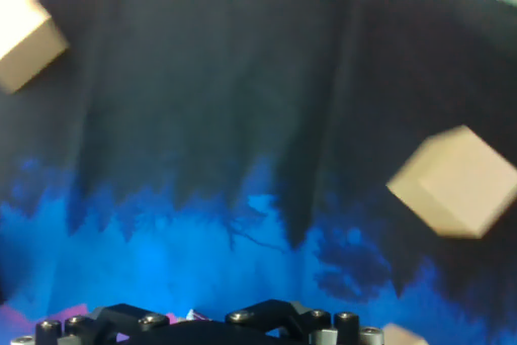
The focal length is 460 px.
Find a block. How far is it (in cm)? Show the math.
Location: (457, 183)
Endpoints: (424, 221), (489, 146)
Apparent size = sqrt((489 - 424)**2 + (221 - 146)**2) = 99 px
True size ~ 8.1 cm
Depth = focal length * true size / apparent size = 460 * 8.1 / 99 = 37.6 cm
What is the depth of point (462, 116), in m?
0.416
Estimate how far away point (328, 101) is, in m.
0.416
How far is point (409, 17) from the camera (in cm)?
42.5
